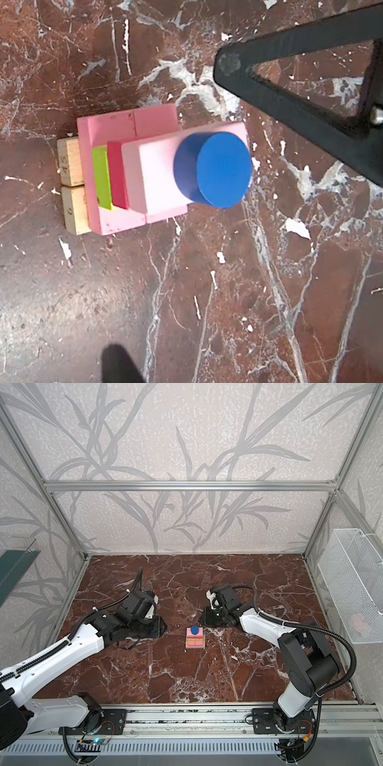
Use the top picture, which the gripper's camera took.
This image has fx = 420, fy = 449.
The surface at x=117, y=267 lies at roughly 27 cm from the camera.
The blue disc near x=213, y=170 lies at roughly 19 cm from the camera.
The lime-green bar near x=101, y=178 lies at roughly 22 cm from the camera.
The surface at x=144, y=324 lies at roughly 29 cm from the camera.
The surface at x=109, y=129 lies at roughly 23 cm from the camera.
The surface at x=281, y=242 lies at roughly 36 cm from the camera.
